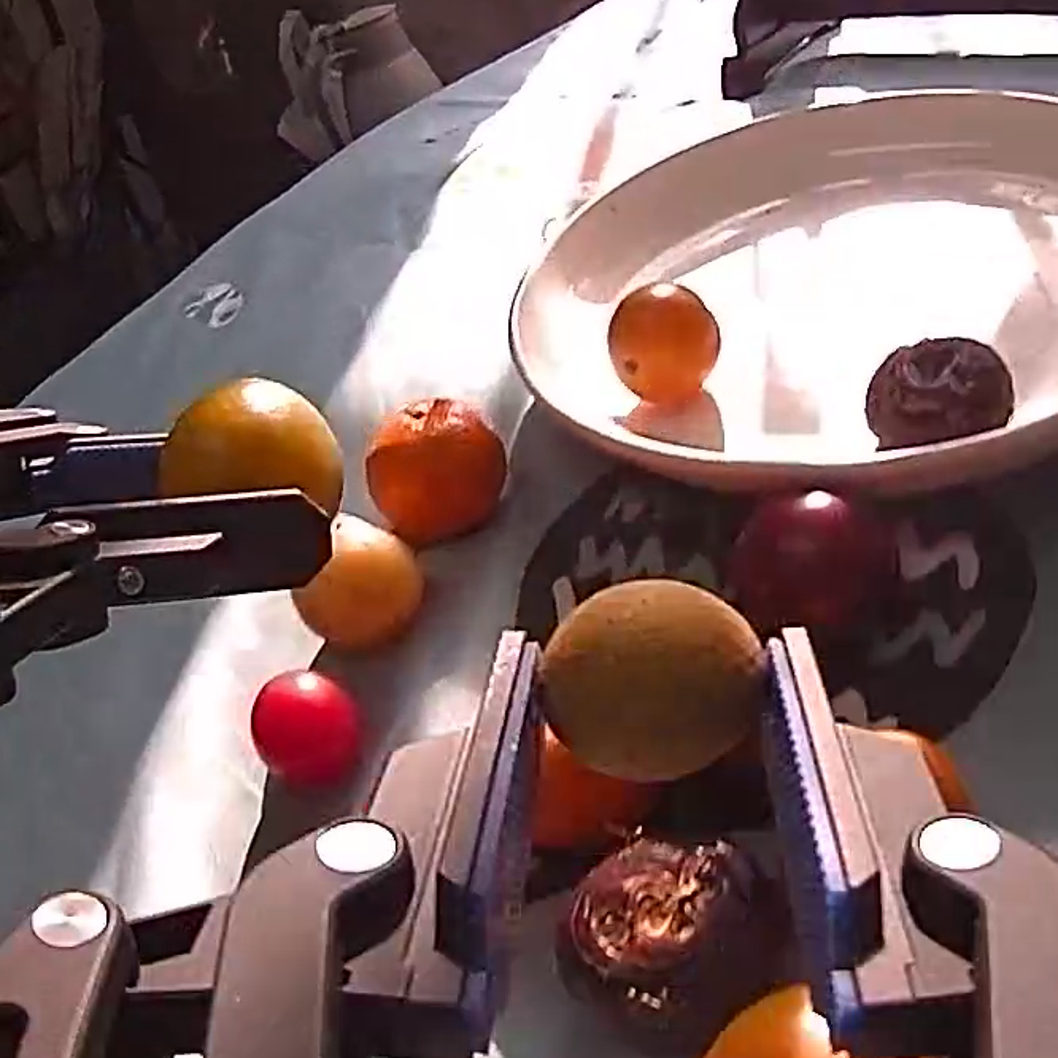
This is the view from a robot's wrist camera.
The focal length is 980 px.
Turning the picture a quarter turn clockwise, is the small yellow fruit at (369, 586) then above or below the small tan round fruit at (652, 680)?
above
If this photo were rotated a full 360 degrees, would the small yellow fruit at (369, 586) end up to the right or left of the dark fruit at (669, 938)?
left
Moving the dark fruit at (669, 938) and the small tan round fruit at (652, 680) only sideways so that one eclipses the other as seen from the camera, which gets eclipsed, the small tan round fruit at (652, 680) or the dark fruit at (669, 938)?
the dark fruit
